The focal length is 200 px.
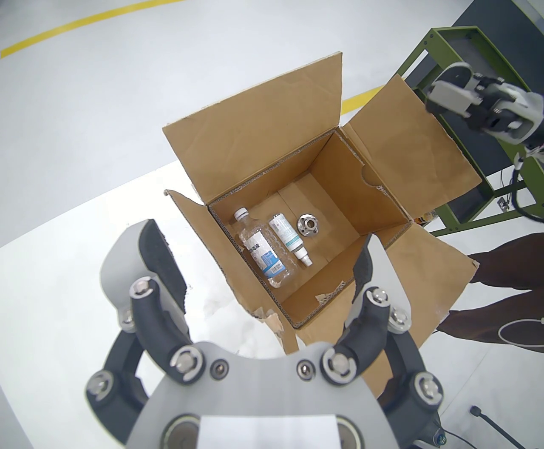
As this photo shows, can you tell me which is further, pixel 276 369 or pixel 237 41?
pixel 237 41

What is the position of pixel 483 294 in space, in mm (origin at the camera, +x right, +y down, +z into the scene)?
(1476, 462, 1247)

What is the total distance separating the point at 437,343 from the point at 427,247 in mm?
1284

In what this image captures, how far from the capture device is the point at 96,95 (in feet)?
3.666

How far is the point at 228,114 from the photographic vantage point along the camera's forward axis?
0.260 meters

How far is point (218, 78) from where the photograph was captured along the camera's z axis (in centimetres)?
130.9

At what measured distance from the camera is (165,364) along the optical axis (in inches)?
2.37

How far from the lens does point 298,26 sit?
1.610 metres

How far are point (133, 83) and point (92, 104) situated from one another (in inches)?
10.42

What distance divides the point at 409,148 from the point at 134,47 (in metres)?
1.778

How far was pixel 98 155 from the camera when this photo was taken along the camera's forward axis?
1.037 m

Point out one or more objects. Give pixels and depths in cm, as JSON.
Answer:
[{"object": "bottle", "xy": [262, 254], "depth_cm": 40.7}]

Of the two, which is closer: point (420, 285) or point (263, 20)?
point (420, 285)

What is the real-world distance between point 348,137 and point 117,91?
4.698 feet

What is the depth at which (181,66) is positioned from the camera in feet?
4.191

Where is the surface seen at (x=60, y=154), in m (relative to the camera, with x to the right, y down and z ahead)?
(-1.077, -0.381, 1.001)

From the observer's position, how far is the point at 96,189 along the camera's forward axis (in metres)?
0.997

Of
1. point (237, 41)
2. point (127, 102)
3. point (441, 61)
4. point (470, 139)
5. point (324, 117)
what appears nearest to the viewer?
point (324, 117)
